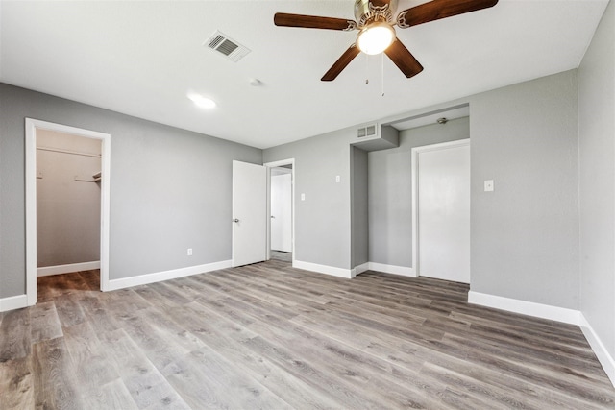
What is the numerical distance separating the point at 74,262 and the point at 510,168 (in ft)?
22.4

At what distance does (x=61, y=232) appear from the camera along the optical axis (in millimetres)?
4332

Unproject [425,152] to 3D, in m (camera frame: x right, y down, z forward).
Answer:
(1.92, -0.86, 4.00)

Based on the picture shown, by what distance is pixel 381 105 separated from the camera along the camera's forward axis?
3.22 meters

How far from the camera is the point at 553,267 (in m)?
2.45

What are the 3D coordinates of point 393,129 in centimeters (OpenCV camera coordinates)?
(142, -125, 405)

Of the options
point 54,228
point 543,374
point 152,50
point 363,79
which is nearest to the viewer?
point 543,374

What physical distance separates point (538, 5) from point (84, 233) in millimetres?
6694

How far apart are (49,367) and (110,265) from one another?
187cm

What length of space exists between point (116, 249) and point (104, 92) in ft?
6.65

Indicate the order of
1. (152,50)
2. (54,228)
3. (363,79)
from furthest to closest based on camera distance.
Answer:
1. (54,228)
2. (363,79)
3. (152,50)

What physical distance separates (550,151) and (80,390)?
433 cm

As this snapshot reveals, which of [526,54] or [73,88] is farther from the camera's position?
[73,88]

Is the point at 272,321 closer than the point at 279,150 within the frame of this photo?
Yes

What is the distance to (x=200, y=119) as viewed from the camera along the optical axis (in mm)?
3727

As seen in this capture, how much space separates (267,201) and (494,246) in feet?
13.2

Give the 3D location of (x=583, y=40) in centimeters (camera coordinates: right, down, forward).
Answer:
(225, -134, 199)

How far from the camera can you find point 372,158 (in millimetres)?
4551

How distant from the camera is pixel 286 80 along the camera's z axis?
2604mm

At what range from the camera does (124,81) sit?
263cm

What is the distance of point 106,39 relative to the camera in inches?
78.6

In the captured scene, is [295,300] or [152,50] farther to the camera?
[295,300]

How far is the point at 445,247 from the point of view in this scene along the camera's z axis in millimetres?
3834
